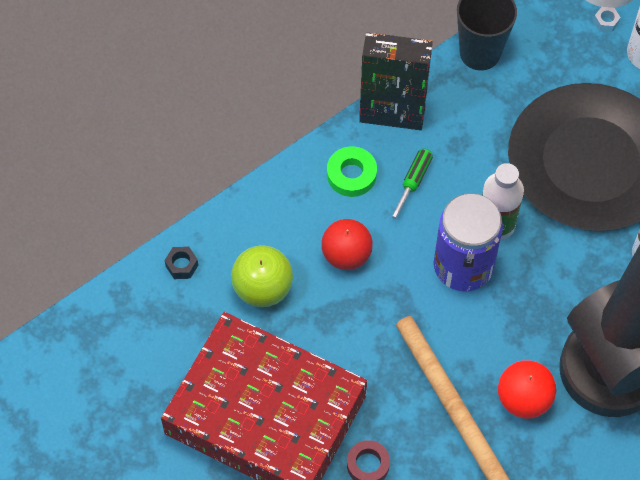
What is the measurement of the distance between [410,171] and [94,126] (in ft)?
4.05

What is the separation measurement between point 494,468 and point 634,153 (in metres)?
0.52

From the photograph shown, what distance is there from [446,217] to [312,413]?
0.30m

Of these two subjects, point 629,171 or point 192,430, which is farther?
point 629,171

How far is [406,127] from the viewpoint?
90.15 inches

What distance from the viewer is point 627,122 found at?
2289mm

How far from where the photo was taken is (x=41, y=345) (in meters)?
2.15

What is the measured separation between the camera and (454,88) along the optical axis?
2.32 m

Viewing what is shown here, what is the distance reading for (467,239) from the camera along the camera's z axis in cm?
206.0

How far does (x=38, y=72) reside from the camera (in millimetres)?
3380

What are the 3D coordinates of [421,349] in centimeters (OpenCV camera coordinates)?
(13.2, 14.3, 211.7)

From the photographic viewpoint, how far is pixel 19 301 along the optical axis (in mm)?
3148

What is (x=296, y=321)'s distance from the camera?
216.2 centimetres

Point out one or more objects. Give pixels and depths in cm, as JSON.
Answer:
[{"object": "screwdriver", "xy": [414, 176], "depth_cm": 223.6}, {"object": "nut", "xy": [609, 14], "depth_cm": 237.0}]

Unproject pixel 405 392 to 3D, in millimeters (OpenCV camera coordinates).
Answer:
(111, 199, 2117)

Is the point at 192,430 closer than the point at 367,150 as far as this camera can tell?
Yes

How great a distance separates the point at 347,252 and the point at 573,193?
33.8 cm

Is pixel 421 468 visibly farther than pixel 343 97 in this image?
No
